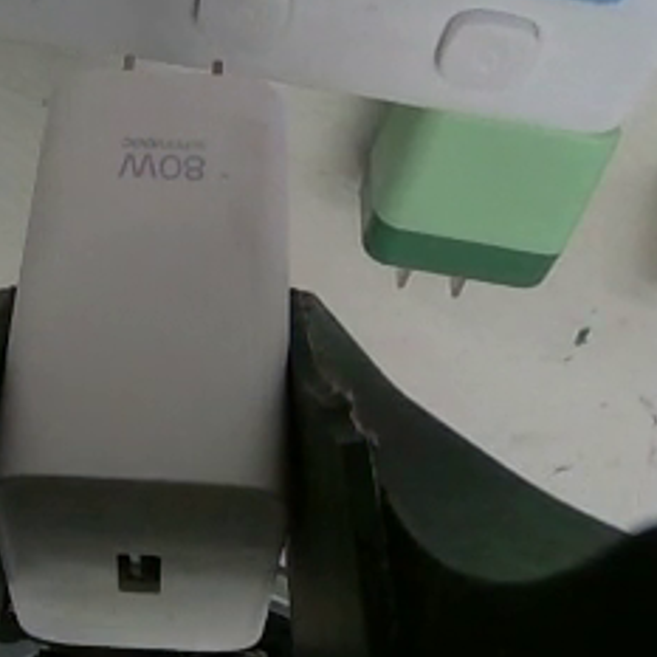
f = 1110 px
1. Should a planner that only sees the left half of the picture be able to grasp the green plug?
no
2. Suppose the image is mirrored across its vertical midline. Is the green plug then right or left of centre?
left
